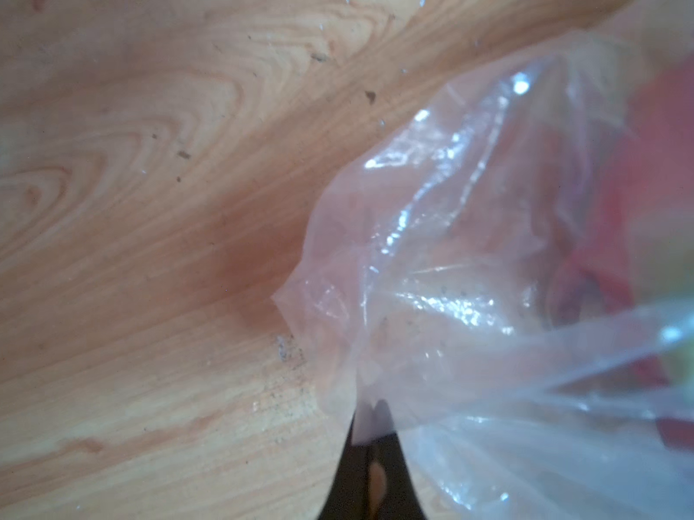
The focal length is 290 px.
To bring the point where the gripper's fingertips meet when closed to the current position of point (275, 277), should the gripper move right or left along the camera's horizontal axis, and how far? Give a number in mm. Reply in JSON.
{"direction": "left", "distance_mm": 40}

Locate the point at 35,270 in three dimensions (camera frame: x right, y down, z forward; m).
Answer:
(-0.141, 0.004, 0.145)

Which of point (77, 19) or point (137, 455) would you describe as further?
point (137, 455)

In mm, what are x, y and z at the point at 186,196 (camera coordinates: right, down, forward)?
(-71, -27, 136)

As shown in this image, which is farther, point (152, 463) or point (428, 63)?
point (152, 463)

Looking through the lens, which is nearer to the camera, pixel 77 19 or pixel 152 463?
pixel 77 19

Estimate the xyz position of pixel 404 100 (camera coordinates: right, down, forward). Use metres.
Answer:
(0.026, -0.065, 0.124)

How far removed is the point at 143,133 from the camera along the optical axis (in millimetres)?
134

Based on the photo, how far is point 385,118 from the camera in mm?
125

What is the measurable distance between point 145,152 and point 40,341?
98mm

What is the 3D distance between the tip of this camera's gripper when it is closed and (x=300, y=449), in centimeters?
7.1

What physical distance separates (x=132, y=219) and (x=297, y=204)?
7.5 centimetres

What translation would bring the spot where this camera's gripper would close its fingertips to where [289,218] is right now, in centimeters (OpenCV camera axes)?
(-3.3, -6.6, 3.8)

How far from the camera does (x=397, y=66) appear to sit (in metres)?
0.122

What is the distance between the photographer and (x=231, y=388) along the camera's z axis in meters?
0.146

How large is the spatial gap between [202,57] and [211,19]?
15 mm

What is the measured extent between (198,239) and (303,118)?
7.0 cm

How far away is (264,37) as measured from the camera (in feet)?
0.412

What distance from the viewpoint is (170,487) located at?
154 mm

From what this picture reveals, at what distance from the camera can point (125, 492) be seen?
0.156m

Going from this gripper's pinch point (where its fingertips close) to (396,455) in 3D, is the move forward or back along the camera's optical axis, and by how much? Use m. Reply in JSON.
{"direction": "back", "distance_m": 0.025}

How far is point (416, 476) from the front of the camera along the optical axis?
0.465ft

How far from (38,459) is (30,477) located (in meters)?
0.010

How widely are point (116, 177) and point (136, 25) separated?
0.061 meters

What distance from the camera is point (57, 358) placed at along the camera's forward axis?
0.492 ft
